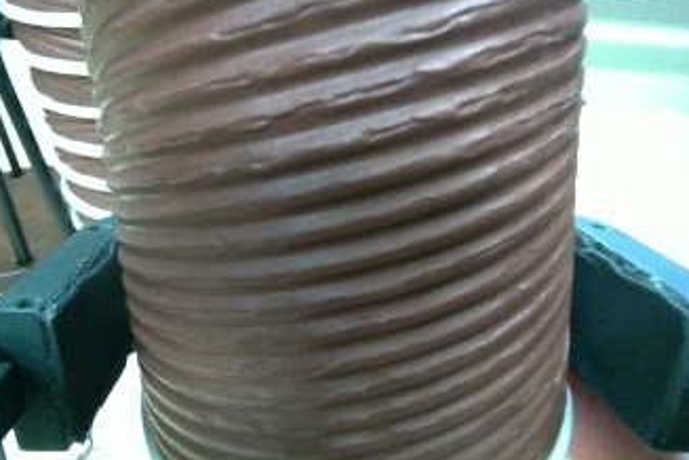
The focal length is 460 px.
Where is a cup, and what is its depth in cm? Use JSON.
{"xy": [342, 167], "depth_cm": 4.9}
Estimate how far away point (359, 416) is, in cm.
5.7
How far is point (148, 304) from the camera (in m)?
0.063
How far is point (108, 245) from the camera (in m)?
0.080
